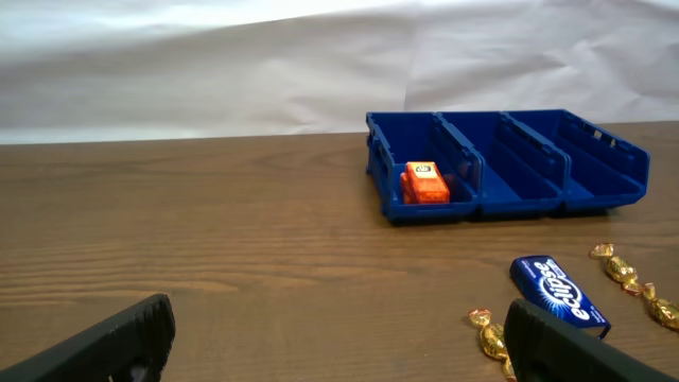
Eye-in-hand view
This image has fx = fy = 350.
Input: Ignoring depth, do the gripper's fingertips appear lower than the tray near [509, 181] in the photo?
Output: Yes
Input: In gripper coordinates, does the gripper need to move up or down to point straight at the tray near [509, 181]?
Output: Down
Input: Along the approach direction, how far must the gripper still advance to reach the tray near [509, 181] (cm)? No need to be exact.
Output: Around 37 centimetres
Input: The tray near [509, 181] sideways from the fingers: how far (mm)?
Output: Right by 218 millimetres
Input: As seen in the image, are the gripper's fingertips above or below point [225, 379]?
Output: Above
